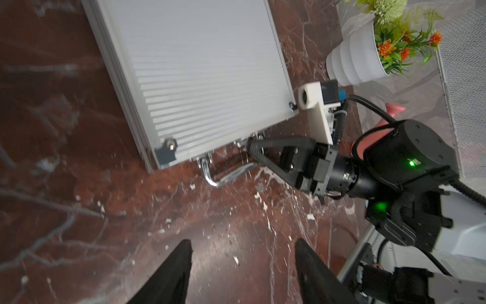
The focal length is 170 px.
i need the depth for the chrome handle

About 25.2 cm

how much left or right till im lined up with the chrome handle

0.3 cm to the right

